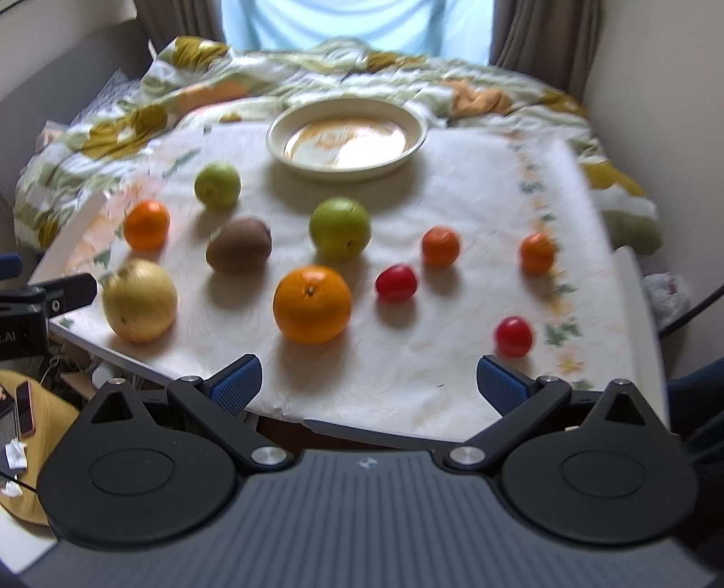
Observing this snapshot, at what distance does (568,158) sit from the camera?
1.266 ft

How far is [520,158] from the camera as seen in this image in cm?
39.6

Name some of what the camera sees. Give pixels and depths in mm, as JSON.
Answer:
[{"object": "floral-clothed table", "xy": [453, 389], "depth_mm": 227}, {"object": "cream ceramic bowl", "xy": [347, 168], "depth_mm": 327}]

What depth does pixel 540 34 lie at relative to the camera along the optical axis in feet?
3.222

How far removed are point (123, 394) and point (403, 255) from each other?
10.11 inches

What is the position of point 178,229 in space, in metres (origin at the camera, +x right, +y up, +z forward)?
(-0.207, 0.054, 0.331)

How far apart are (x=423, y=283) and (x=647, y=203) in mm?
550

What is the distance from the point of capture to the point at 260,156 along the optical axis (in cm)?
40.4

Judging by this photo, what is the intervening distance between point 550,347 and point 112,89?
65.81 inches

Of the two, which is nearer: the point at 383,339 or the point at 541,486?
the point at 541,486

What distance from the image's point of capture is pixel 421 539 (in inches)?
1.44

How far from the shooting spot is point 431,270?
29.1 cm

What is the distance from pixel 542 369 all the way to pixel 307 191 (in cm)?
28.9

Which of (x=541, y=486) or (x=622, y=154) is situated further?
(x=622, y=154)

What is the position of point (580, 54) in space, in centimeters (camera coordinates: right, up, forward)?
(86.8, 90.6, 92.7)

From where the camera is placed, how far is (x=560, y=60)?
1.033 m

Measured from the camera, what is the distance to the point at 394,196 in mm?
348

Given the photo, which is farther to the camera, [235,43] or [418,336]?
[235,43]
